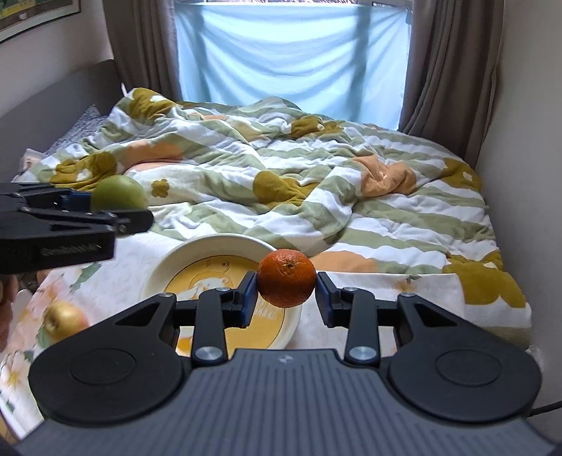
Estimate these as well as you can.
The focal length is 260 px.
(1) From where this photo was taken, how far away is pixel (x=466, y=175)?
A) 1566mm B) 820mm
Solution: B)
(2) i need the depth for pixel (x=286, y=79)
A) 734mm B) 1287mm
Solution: B)
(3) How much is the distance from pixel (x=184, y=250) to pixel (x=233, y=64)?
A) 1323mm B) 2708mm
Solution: A)
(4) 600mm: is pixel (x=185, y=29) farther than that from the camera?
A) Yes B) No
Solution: A)
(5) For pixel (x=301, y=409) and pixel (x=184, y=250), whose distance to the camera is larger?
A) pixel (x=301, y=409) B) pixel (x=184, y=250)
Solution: B)
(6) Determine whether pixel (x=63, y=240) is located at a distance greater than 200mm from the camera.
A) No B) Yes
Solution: A)
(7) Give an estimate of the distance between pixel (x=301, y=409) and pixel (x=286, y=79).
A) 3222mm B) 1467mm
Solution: B)
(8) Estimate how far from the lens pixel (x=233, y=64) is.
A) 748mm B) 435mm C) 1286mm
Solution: C)
